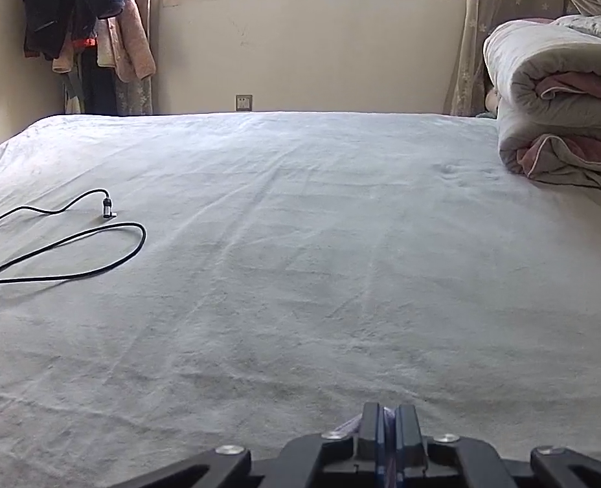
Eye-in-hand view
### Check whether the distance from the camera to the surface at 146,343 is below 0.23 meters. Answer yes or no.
No

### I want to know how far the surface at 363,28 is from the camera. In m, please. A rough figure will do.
~2.1 meters

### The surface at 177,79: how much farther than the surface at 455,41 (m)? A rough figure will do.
~0.3 meters

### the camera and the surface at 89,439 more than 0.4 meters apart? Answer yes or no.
No

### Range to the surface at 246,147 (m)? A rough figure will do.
~1.0 meters

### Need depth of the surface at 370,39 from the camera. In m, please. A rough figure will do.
~2.1 meters

